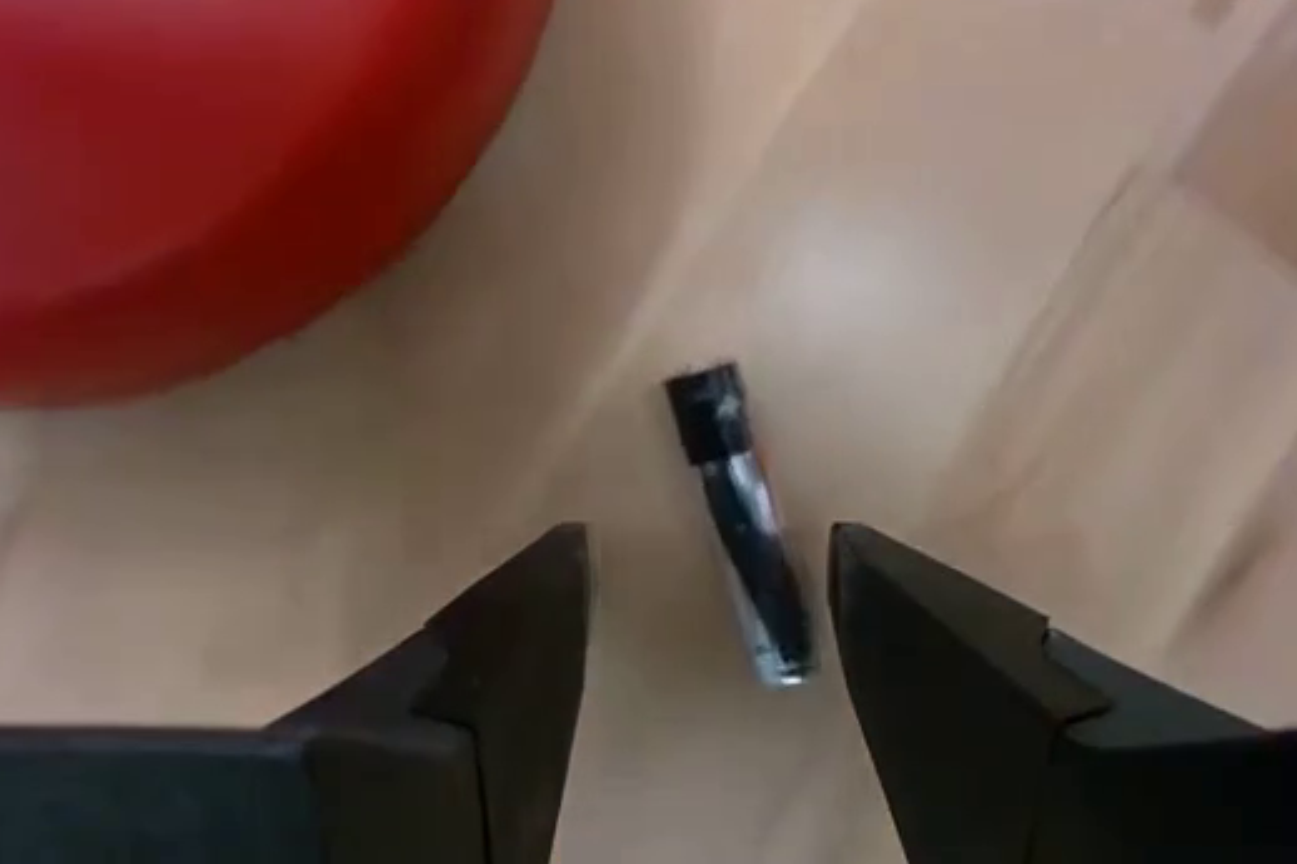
The estimated length of the small dark cylindrical battery is 4.5 centimetres.
In camera coordinates, the small dark cylindrical battery has a depth of 10.7 centimetres.
